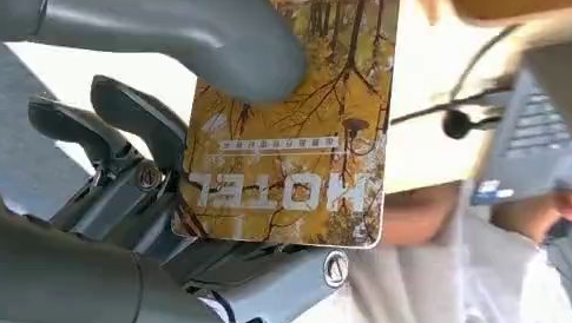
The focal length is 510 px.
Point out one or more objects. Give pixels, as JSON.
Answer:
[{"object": "single card", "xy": [301, 91]}]

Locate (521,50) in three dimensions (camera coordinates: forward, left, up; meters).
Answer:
(0.372, -0.176, 0.083)

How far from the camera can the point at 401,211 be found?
1.861ft

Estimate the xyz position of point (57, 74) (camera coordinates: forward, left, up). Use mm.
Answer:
(346, 154, 58)

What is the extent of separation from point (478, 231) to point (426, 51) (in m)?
0.311

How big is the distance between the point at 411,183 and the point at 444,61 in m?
0.191

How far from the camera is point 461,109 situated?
42.2 cm

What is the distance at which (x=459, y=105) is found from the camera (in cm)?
41.8

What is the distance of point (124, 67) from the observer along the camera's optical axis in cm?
34.8

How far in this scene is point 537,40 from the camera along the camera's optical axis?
36.5 cm

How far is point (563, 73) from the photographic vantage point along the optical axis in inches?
13.41

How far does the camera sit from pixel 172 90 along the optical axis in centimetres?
37.4

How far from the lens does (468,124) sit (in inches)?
16.71

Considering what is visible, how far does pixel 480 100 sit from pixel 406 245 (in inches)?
8.98
